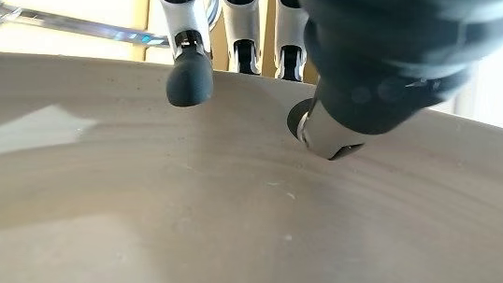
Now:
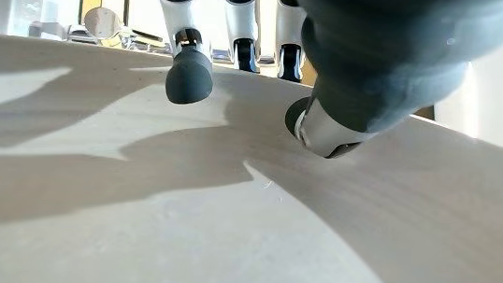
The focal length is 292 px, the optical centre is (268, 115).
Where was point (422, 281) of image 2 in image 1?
out of view
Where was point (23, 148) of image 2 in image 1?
out of view
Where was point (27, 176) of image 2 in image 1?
out of view
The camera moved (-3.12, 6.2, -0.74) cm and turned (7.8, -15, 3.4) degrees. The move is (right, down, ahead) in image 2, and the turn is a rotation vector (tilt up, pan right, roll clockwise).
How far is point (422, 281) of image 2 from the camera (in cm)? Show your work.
Match in image 1: out of view, so can't triangulate
Depth ≈ 11.8 cm
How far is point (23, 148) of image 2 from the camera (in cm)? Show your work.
Match in image 1: out of view, so can't triangulate
Depth ≈ 13.2 cm
